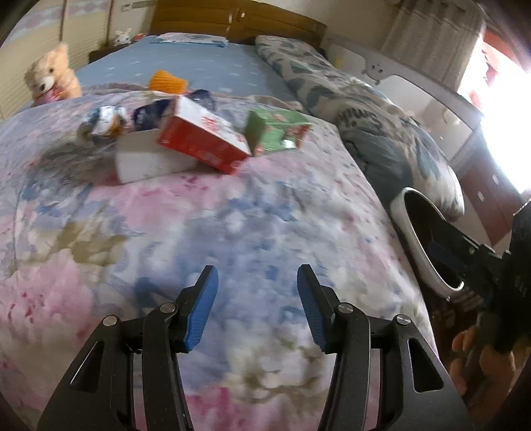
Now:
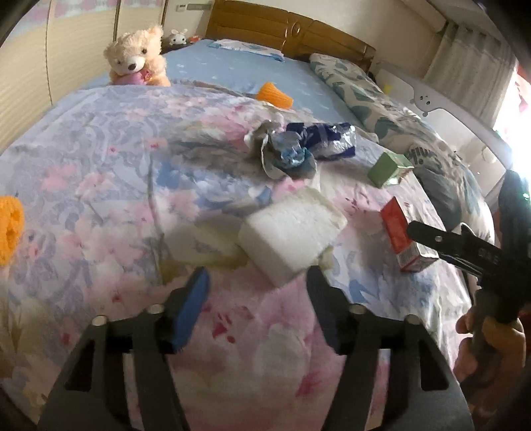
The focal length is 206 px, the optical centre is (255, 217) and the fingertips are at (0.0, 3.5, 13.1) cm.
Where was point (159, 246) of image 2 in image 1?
[12, 249]
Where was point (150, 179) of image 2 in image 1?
[19, 196]
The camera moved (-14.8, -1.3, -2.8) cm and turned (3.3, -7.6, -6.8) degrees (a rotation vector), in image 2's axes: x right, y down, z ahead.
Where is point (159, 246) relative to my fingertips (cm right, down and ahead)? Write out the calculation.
Match in image 1: (12, 249)
Lens distortion: too large to triangulate
Estimated depth ≈ 13.5 cm
Right of the camera ≈ -6.9 cm
Down from the camera ≈ 2.1 cm
Offset = (right, down, depth) - fingertips = (-6.9, 2.1, 13.5) - (0.0, 3.5, 13.1) = (-6.9, -1.4, 0.4) cm
Would closing now pinch that exact spot? no
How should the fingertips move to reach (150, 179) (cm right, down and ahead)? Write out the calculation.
Match in image 1: (19, 196)
Lens distortion: too large to triangulate
Estimated depth ≈ 17.1 cm
Right of the camera ≈ -9.8 cm
Down from the camera ≈ -3.5 cm
Offset = (right, down, depth) - fingertips = (-9.8, -3.5, 17.1) - (0.0, 3.5, 13.1) = (-9.8, -7.0, 4.0) cm
Would closing now pinch that exact spot? no
